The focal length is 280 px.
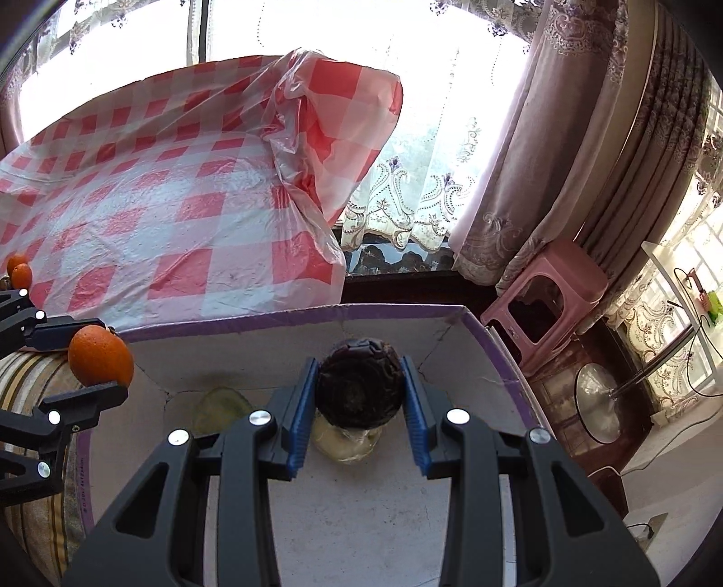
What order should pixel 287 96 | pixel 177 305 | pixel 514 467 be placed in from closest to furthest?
1. pixel 514 467
2. pixel 177 305
3. pixel 287 96

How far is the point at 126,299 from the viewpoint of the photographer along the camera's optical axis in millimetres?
178

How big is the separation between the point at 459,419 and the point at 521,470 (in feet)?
0.09

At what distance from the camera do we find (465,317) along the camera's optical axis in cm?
22.0

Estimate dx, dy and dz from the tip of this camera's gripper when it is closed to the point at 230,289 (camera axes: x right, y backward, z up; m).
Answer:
(-0.104, -0.074, 0.043)

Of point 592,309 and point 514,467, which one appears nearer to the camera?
point 514,467

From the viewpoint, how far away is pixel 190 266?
212 mm

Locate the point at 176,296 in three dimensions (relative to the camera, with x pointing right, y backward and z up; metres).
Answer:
(-0.149, -0.190, 0.001)

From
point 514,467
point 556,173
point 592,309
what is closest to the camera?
point 514,467

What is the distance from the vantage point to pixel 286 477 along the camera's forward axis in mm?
64

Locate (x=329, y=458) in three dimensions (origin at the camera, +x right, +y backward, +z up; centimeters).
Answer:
(-2.9, -23.0, -15.1)

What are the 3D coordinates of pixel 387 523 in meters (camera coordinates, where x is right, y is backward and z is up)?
(0.024, -0.192, -0.207)

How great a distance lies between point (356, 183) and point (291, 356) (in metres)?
0.25

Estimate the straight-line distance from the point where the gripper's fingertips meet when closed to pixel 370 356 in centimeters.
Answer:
3.2

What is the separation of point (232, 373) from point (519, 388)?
0.24 meters

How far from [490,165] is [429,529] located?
39.27 inches

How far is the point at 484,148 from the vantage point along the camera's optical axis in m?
0.80

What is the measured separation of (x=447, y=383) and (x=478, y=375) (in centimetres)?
4.8

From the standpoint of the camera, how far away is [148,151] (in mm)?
391

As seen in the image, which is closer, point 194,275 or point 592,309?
point 194,275

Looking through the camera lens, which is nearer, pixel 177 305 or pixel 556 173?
pixel 177 305

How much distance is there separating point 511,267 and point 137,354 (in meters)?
1.10

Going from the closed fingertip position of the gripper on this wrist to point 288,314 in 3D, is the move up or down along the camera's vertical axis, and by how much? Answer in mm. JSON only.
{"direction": "up", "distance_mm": 24}

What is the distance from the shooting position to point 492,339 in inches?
7.93

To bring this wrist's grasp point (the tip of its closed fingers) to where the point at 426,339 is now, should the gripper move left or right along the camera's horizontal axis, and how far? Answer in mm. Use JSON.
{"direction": "right", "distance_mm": 61}

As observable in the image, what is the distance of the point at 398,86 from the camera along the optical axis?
274 millimetres

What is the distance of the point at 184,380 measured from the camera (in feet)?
0.73
